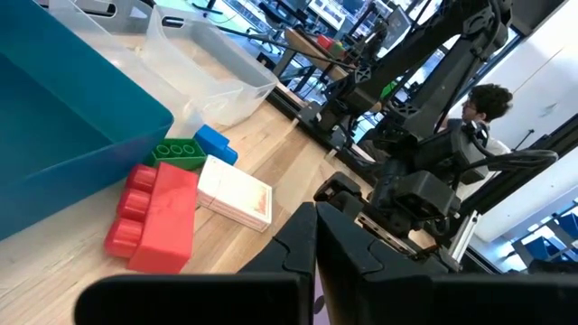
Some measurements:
Operator: How long would a straight line from the white card at 236,191 to the green brick at 179,153 be?
(A) 12.8 cm (B) 7.4 cm (C) 4.3 cm
Robot: B
Operator: Could you work out the distance between the small blue brick at 215,143 and the blue tray at 62,126?
(A) 8.9 cm (B) 15.0 cm
Robot: B
Operator: Need the farther of the red brick at 159,215 and the green brick at 179,153 from the camera.
(A) the green brick (B) the red brick
Robot: A
